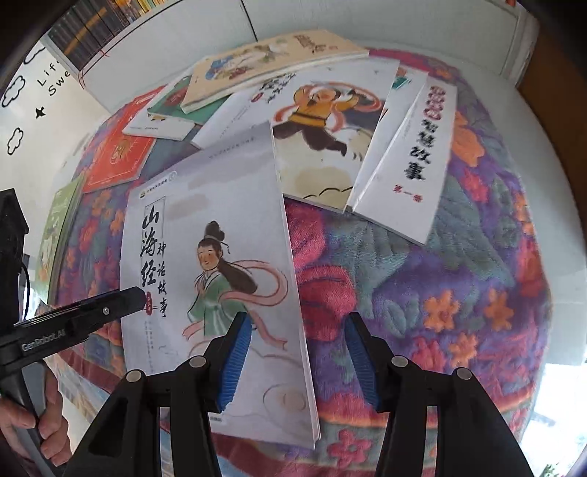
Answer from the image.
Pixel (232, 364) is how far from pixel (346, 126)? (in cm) Approx. 17.0 centimetres.
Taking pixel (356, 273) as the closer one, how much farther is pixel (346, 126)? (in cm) Approx. 2.0 centimetres.
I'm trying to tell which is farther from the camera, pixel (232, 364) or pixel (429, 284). Pixel (429, 284).
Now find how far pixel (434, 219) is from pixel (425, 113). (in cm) Approx. 11.4 centimetres.
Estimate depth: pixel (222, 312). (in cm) Approx. 13.9 centimetres.
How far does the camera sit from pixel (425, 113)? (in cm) Approx. 15.0 centimetres.
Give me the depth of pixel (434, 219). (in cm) Approx. 12.7 centimetres.
